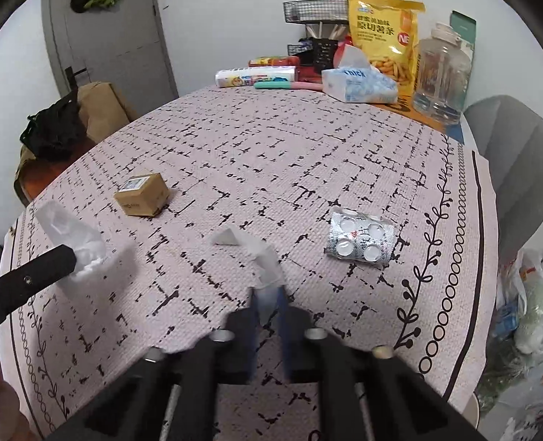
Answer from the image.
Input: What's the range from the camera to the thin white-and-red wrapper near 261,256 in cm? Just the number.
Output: 15.1
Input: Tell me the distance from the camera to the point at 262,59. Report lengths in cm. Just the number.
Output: 47.2
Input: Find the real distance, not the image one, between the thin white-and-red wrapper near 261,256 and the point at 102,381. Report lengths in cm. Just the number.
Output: 14.9
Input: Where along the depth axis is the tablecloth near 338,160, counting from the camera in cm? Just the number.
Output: 22.6
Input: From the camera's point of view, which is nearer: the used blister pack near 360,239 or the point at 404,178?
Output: used blister pack near 360,239
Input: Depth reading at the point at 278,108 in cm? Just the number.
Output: 34.7
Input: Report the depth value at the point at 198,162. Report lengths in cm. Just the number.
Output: 24.5
